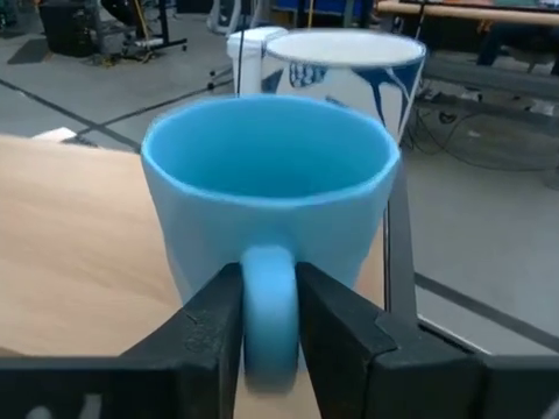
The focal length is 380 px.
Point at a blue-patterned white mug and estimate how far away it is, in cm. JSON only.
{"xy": [351, 68], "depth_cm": 17.0}
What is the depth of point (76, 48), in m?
4.286
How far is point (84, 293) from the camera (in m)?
0.205
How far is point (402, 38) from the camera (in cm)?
21.0
